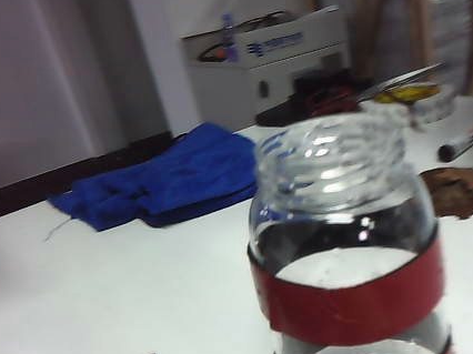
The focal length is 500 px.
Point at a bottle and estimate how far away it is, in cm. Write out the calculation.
Pixel: (345, 254)
Endpoints: (267, 316), (441, 295)
Size in pixels = √((441 - 267)² + (316 - 295)²) = 175 px
True size ≈ 5.5 cm
Distance = focal length · true size / size in pixels = 500 · 5.5 / 175 = 15.7 cm
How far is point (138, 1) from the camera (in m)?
2.127
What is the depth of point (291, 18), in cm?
198.2
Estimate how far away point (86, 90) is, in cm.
381.4
